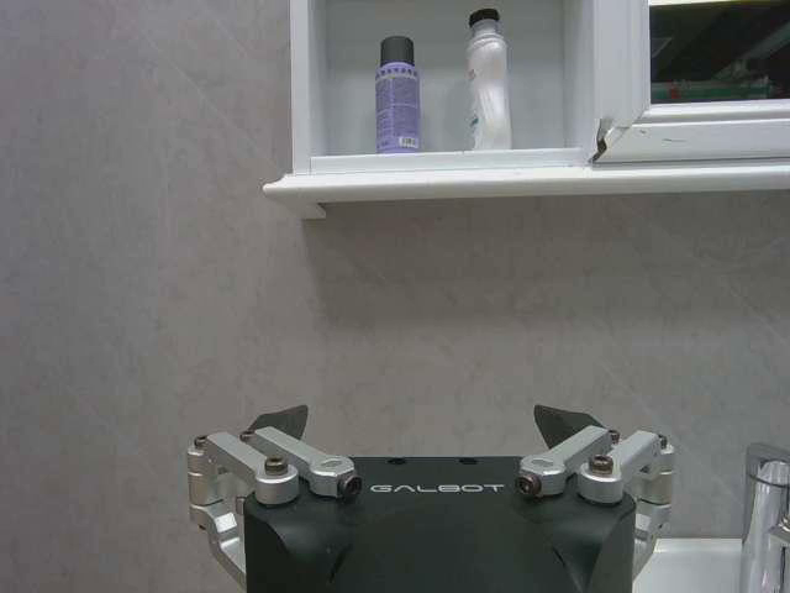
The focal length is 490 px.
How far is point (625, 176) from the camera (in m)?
0.420
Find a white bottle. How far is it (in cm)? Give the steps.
Position in the image: (486, 54)
Edges: (471, 80), (508, 78)
Apparent size = sqrt((508 - 471)^2 + (80 - 78)^2) = 37 px
Real size ≈ 3.6 cm
Distance = focal length * real size / apparent size = 490 * 3.6 / 37 = 47.7 cm
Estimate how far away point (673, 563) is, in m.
0.511
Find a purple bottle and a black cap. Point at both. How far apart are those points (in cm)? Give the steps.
Purple bottle: pixel (396, 77), depth ≈ 46.7 cm
Black cap: pixel (396, 48), depth ≈ 47.1 cm
Offset in the image plane ≈ 3.0 cm
Depth offset = 47.1 - 46.7 = 0.4 cm
Straight-line distance = sqrt(offset in the image plane^2 + depth offset^2) = sqrt(3.0^2 + 0.4^2) = 3.0 cm
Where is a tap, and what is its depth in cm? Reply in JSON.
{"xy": [767, 513], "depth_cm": 44.4}
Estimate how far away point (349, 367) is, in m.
0.559
